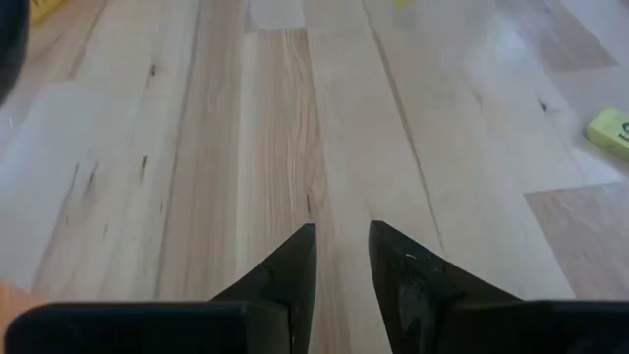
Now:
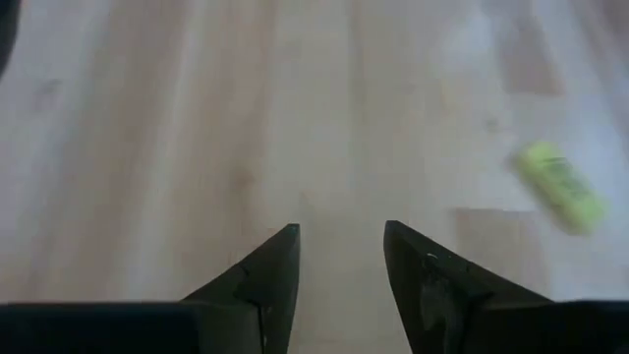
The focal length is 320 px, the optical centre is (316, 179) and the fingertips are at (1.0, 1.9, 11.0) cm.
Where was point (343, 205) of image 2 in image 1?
[408, 205]
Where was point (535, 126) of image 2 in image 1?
[594, 98]
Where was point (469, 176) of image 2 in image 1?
[533, 159]
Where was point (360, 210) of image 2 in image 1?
[426, 209]
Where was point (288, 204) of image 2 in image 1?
[357, 211]
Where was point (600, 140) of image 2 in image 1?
out of view
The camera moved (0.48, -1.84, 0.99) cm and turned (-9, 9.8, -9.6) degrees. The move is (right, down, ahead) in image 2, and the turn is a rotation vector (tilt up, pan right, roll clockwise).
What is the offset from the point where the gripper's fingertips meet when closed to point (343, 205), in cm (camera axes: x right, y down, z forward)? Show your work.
Match in image 1: (408, 205)
Lens distortion: small
Without the rotation = (408, 205) rotated by (9, -9.8, 9.6) degrees = (350, 165)
Shift in y = 165 - 205 = -40 px
Pixels from centre = 165 - 179 = -14 px
Depth = (focal length · move down - pixels from centre · move ahead) / shift = (320 · (-1.84) - (-14) · 0.99) / (-40) = (-588.8 - (-13.86)) / (-40) = -574.94 / (-40) = 14.4 cm
Right of the camera = (x - centre x) · depth / focal length = (343 - 316) · 14.4 / 320 = 1.2 cm
Down from the camera = (y - centre y) · depth / focal length = (205 - 179) · 14.4 / 320 = 1.2 cm
Offset = (right, down, depth) - fingertips = (1.2, 1.2, 14.4) - (1.0, 1.9, 11.0) = (0.2, -0.7, 3.4) cm
Between the fingers? no
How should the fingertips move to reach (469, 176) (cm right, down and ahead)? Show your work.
Match in image 1: (533, 159)
Lens distortion: small
Without the rotation = (533, 159) rotated by (9, -9.8, 9.6) degrees = (467, 142)
Shift in y = 142 - 176 = -34 px
Pixels from centre = 142 - 179 = -37 px
Depth = (focal length · move down - pixels from centre · move ahead) / shift = (320 · (-1.84) - (-37) · 0.99) / (-34) = (-588.8 - (-36.63)) / (-34) = -552.17 / (-34) = 16.2 cm
Right of the camera = (x - centre x) · depth / focal length = (469 - 316) · 16.2 / 320 = 7.7 cm
Down from the camera = (y - centre y) · depth / focal length = (176 - 179) · 16.2 / 320 = -0.2 cm
Offset = (right, down, depth) - fingertips = (7.7, -0.2, 16.2) - (1.0, 1.9, 11.0) = (6.7, -2.1, 5.2) cm
Between the fingers? no
